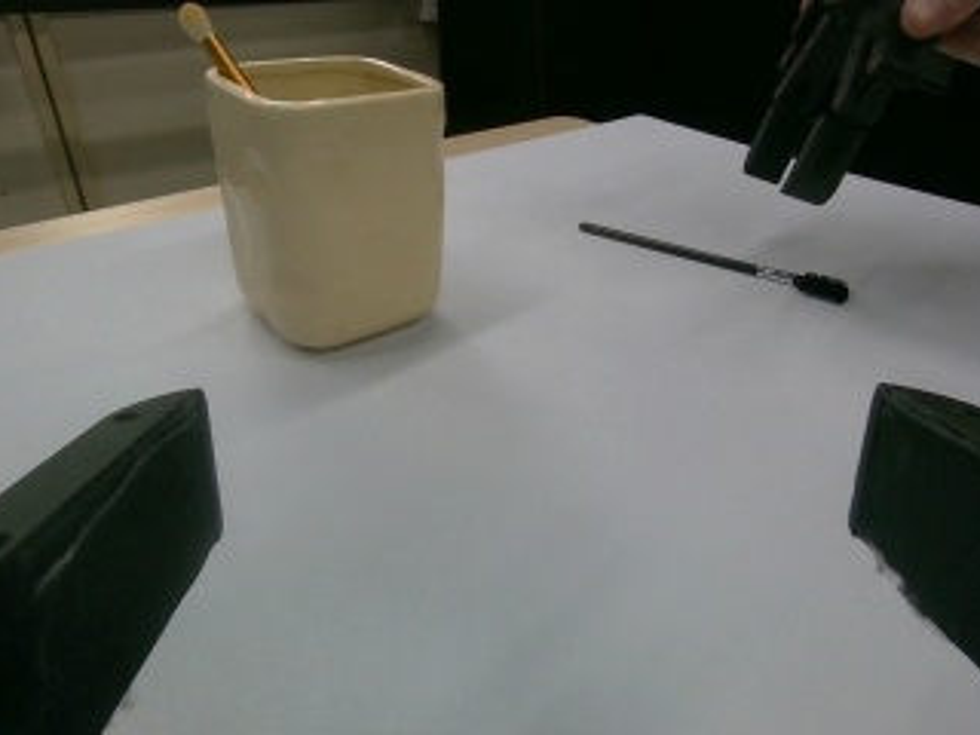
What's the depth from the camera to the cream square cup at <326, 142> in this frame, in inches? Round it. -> 10 inches
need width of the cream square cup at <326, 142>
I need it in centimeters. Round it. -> 10 centimeters
